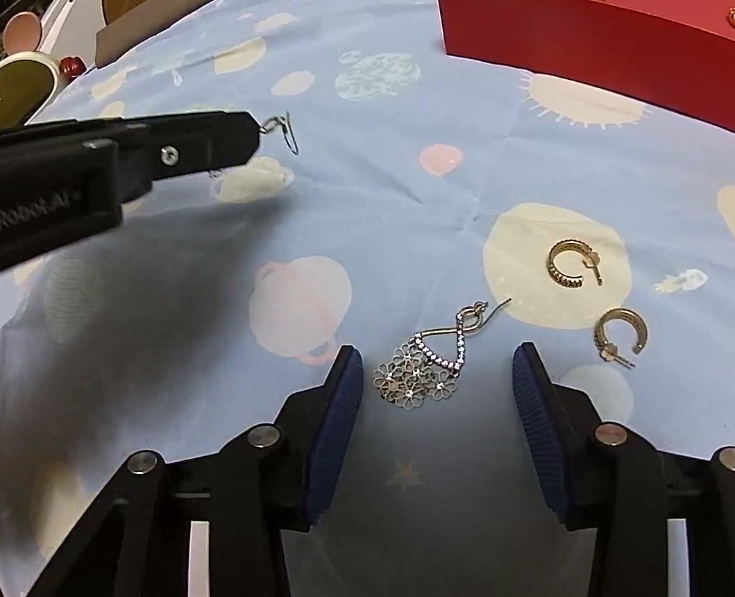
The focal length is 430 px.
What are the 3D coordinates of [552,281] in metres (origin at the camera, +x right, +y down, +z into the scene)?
(0.061, -0.005, 0.133)

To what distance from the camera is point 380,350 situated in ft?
0.456

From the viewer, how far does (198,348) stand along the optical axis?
159mm

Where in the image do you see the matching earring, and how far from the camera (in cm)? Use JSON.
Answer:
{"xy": [428, 368], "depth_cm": 13.2}

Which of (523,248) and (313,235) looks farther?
(313,235)

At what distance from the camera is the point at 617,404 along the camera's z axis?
10.8cm

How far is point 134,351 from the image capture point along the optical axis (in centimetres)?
16.7

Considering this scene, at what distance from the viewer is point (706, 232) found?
0.122 meters

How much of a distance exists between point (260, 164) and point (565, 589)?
8.47 inches

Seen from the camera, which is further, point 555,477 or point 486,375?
point 486,375

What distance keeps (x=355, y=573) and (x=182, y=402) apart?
8.7cm

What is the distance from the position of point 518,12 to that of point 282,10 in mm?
247

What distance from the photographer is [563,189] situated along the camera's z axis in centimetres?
14.9

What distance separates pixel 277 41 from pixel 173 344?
0.793 feet

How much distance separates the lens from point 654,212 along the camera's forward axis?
5.23 inches

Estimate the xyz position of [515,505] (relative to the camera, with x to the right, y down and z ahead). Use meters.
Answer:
(0.038, 0.059, 0.104)

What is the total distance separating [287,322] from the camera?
0.154 m

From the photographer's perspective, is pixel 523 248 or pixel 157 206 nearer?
pixel 523 248
